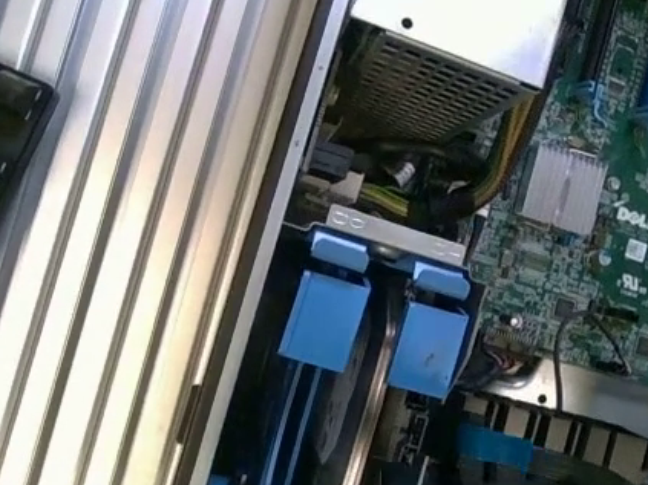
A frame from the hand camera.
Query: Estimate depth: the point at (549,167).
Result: approximately 0.319 m
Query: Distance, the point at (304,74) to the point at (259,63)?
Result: approximately 0.182 m
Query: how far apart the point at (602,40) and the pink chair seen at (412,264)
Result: no pink chair in view
